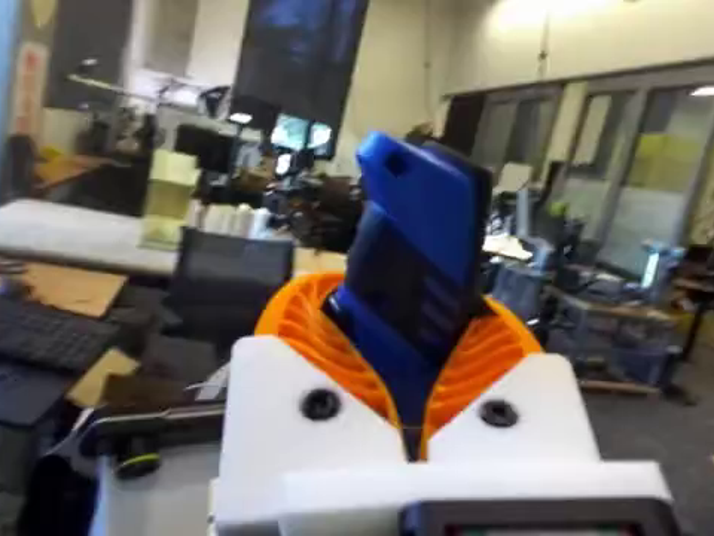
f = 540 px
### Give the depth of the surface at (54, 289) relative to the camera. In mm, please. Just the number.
1580

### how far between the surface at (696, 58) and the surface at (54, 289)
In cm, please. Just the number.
446.0

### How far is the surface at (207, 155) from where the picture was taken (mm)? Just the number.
3918

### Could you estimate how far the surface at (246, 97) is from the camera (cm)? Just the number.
481.4

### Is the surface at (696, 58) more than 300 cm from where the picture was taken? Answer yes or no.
yes

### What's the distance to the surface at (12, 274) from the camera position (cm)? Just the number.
163.4

